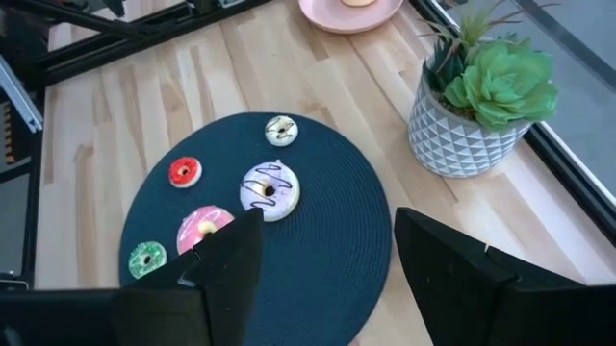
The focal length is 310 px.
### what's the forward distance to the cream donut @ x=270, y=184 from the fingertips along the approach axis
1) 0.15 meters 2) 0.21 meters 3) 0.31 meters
3) 0.31 meters

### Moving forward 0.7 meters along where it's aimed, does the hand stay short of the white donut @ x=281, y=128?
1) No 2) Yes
1) No

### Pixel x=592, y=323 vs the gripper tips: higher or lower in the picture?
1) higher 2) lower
2) lower

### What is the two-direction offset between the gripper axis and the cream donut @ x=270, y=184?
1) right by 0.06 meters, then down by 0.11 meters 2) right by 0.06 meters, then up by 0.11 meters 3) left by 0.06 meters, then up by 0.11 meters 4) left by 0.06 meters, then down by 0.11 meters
4) left by 0.06 meters, then down by 0.11 meters

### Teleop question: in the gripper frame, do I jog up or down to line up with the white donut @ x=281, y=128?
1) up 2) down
2) down

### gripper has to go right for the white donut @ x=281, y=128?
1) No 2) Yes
1) No

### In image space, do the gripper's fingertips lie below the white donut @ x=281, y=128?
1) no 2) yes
2) yes

